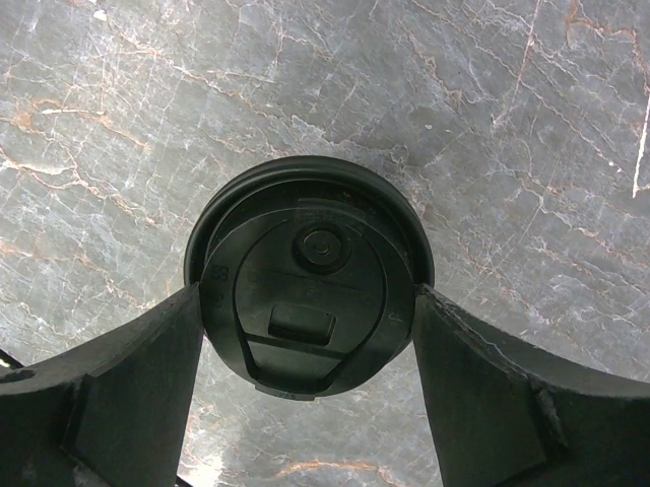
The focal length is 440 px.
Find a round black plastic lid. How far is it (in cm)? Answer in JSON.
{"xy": [309, 261], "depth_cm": 13.8}
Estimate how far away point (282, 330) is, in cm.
14.7
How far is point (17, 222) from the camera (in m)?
0.262
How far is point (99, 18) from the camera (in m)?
0.227
